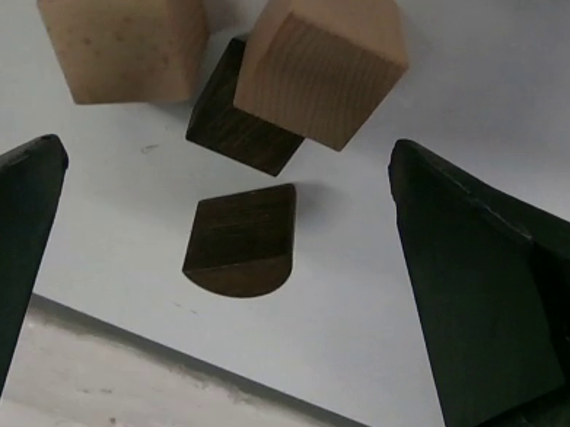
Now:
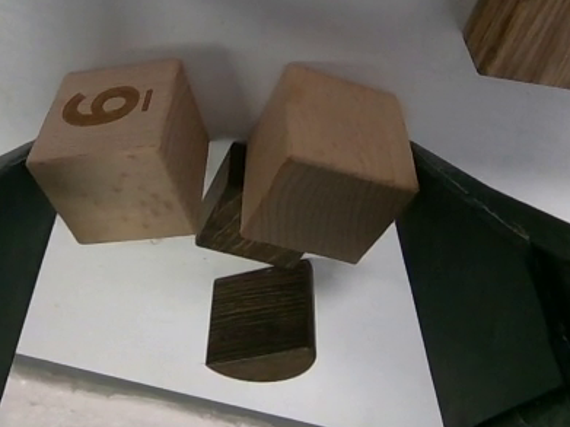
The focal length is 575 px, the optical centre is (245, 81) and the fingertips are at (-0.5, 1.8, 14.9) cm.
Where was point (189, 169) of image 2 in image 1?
[189, 37]
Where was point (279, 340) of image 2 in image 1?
[257, 249]
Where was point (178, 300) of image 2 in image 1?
[160, 224]
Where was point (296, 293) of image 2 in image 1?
[278, 211]
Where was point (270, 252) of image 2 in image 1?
[257, 153]
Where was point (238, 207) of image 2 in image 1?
[233, 87]
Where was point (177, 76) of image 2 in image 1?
out of view
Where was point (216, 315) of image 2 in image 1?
[197, 230]
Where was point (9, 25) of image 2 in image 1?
out of view
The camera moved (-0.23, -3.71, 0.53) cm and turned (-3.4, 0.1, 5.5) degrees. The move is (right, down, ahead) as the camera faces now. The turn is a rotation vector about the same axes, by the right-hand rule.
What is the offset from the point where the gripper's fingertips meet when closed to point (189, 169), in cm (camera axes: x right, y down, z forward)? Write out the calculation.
In image 1: (189, 37)
Lens distortion: small
Corrected for the turn = (189, 37) rotated by (3.4, -0.1, -5.5) degrees = (182, 8)
Parallax in y = 8 − 169 = -161 px
Pixels from centre = 8 − 81 = -73 px
Depth = (focal length × move down − pixels from centre × move ahead) / parallax = (575 × (-3.71) − (-73) × 0.53) / (-161) = (-2133.25 − (-38.69)) / (-161) = -2094.56 / (-161) = 13.0 cm
Right of the camera = (x − centre x) × depth / focal length = (189 − 245) × 13.0 / 575 = -1.3 cm
Down from the camera = (y − centre y) × depth / focal length = (169 − 81) × 13.0 / 575 = 2.0 cm
Offset = (right, down, depth) − fingertips = (-1.3, 2.0, 13.0) − (-0.5, 1.8, 14.9) = (-0.8, 0.2, -1.9) cm
Between the fingers? maybe
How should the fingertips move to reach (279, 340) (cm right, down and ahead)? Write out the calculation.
In image 1: (257, 249)
Lens distortion: small
Corrected for the turn = (257, 249) rotated by (3.4, -0.1, -5.5) degrees = (270, 211)
Parallax in y = 211 − 340 = -129 px
Pixels from centre = 211 − 81 = 130 px
Depth = (focal length × move down − pixels from centre × move ahead) / parallax = (575 × (-3.71) − 130 × 0.53) / (-129) = (-2133.25 − 68.9) / (-129) = -2202.15 / (-129) = 17.1 cm
Right of the camera = (x − centre x) × depth / focal length = (279 − 245) × 17.1 / 575 = 1.0 cm
Down from the camera = (y − centre y) × depth / focal length = (340 − 81) × 17.1 / 575 = 7.7 cm
Offset = (right, down, depth) − fingertips = (1.0, 7.7, 17.1) − (-0.5, 1.8, 14.9) = (1.5, 5.9, 2.2) cm
Between the fingers? no
